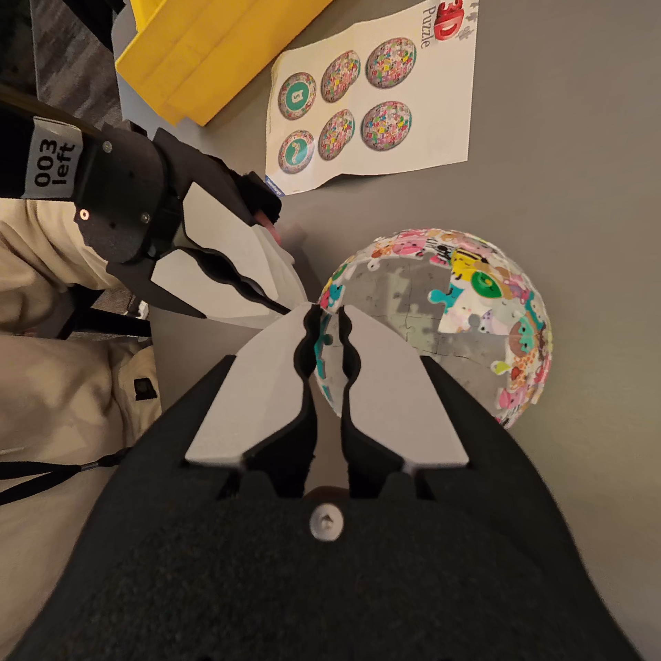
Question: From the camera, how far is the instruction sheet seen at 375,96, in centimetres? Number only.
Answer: 25.8

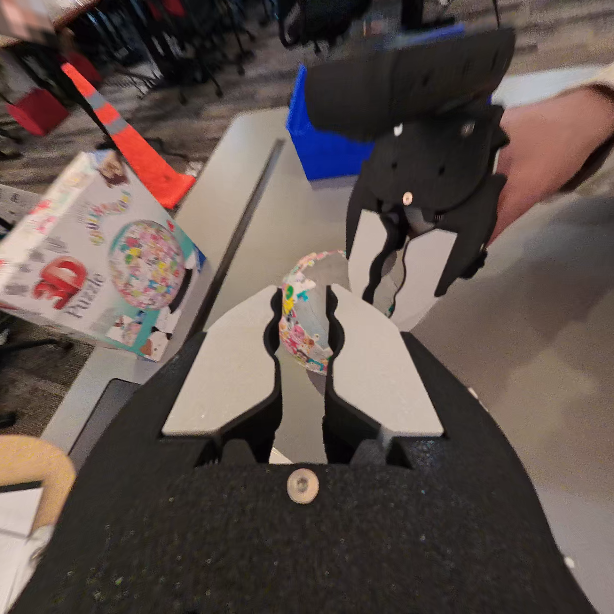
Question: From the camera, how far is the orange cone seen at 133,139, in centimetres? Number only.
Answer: 147.5

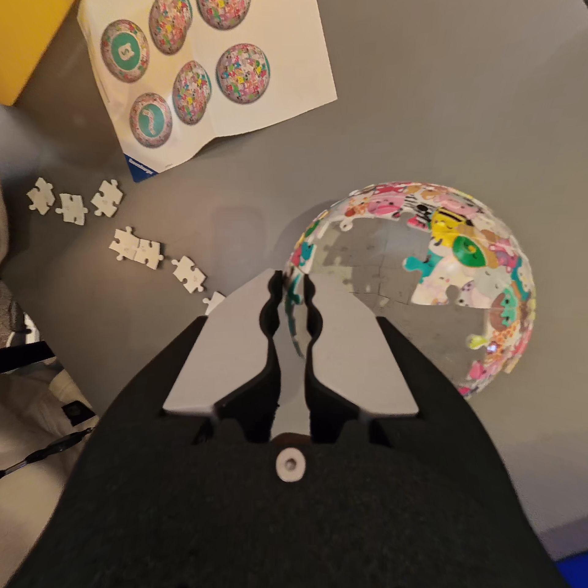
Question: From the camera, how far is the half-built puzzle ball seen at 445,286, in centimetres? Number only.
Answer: 9.2

